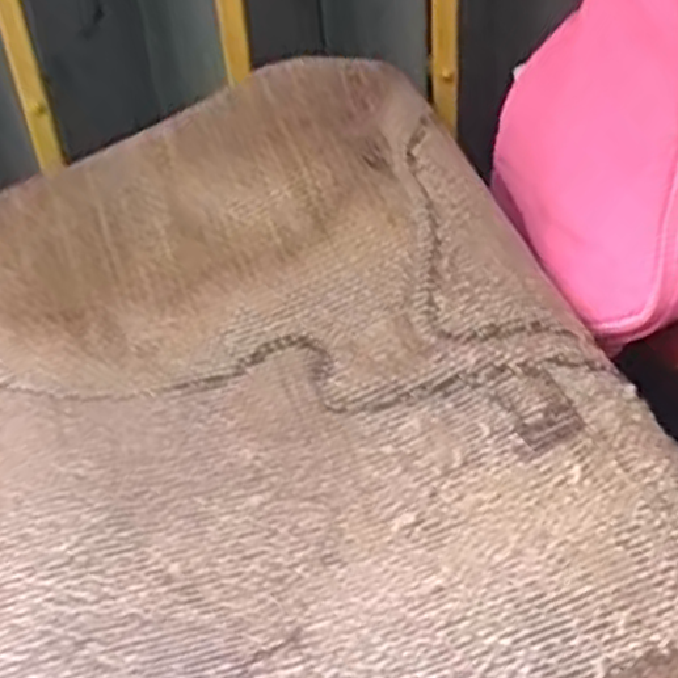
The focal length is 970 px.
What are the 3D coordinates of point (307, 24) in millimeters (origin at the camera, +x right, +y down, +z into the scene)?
(-21, -231, 765)

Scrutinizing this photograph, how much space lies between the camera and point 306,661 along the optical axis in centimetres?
38.8

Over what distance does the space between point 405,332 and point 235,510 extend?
13.7cm

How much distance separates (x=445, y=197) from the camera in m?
0.575

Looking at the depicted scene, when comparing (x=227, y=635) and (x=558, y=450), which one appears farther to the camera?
(x=558, y=450)

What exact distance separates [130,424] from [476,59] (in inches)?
18.70

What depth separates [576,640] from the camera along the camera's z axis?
369 mm

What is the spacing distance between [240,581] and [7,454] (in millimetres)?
148

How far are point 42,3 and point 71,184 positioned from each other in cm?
14.5

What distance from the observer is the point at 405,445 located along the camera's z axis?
1.606 ft

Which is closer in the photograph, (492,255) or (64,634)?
(64,634)

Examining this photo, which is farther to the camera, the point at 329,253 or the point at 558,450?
the point at 329,253

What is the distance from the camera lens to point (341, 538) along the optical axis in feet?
1.481

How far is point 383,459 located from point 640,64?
266mm

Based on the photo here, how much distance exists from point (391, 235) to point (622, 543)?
24.0 centimetres

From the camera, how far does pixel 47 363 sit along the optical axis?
538 millimetres

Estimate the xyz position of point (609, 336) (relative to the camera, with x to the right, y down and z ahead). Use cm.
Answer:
(14.6, -0.1, 51.5)

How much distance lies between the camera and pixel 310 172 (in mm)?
602

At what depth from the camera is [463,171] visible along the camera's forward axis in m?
0.598

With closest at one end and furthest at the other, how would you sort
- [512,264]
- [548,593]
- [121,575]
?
[548,593] → [121,575] → [512,264]

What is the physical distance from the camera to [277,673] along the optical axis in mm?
384

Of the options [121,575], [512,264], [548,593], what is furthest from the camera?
[512,264]

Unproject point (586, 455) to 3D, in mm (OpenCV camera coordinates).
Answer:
(118, 55, 448)
